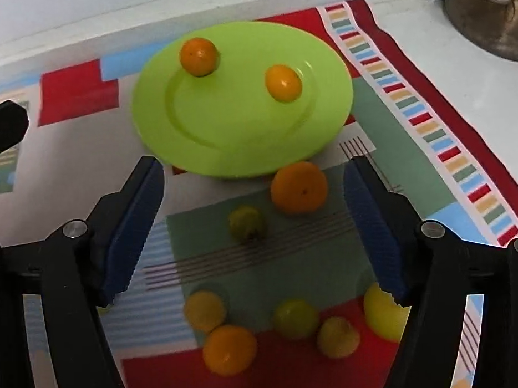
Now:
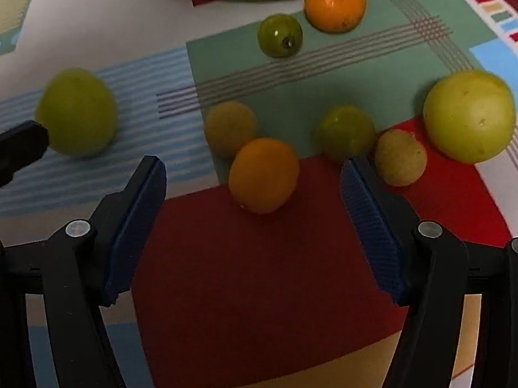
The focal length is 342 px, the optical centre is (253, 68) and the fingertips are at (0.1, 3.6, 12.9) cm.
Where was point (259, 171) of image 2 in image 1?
[226, 348]
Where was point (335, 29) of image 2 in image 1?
[297, 215]
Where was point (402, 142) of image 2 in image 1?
[339, 330]
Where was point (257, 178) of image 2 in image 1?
[224, 353]
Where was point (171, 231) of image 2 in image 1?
[160, 378]
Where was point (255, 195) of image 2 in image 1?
[223, 364]
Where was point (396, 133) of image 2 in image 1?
[336, 321]
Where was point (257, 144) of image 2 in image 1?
[224, 329]
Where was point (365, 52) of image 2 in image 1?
[323, 233]
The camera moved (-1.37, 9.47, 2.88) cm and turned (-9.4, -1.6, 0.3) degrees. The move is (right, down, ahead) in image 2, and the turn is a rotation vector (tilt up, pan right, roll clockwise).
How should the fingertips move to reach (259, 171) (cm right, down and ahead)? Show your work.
Match in image 1: (226, 348)
Lens distortion: too large to triangulate
Estimated depth ≈ 14.1 cm
Right of the camera ≈ 0.3 cm
Down from the camera ≈ 4.4 cm
Offset = (right, down, depth) - fingertips = (0.3, 4.4, 14.1) - (0.1, 3.6, 12.9) = (0.2, 0.8, 1.2) cm
Would closing now pinch that exact spot? maybe
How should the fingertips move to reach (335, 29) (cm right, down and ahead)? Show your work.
Match in image 1: (297, 215)
Lens distortion: too large to triangulate
Estimated depth ≈ 22.0 cm
Right of the camera ≈ 5.4 cm
Down from the camera ≈ -2.6 cm
Offset = (right, down, depth) - fingertips = (5.4, -2.6, 22.0) - (0.1, 3.6, 12.9) = (5.3, -6.2, 9.1) cm
Would closing now pinch that exact spot? no
